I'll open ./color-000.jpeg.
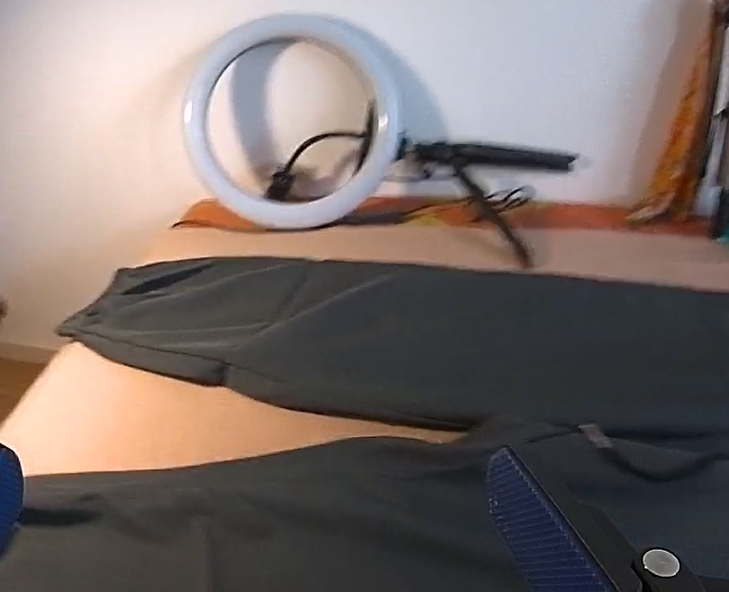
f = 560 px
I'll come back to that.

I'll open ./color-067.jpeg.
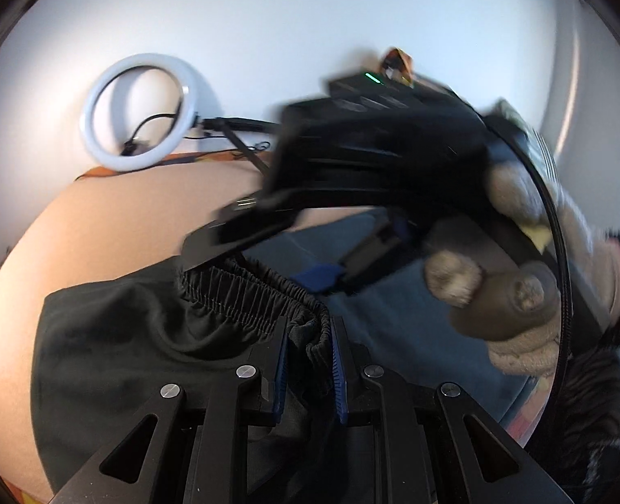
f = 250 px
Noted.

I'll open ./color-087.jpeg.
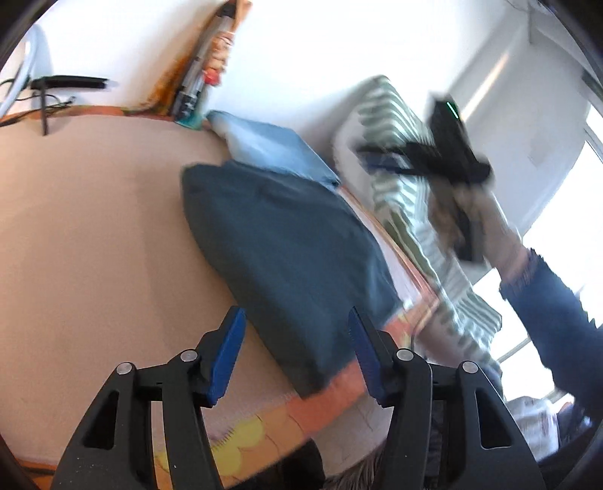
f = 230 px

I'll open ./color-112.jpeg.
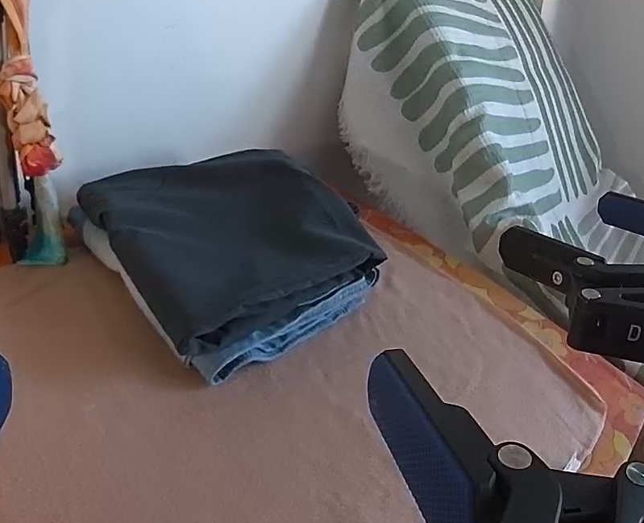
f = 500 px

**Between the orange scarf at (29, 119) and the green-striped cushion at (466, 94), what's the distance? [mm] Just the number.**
568

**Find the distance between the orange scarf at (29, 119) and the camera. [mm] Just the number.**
380

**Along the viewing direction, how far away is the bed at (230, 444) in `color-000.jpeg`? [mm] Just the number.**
361

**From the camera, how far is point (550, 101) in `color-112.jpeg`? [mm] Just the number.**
875

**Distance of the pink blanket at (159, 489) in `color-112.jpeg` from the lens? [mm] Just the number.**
303

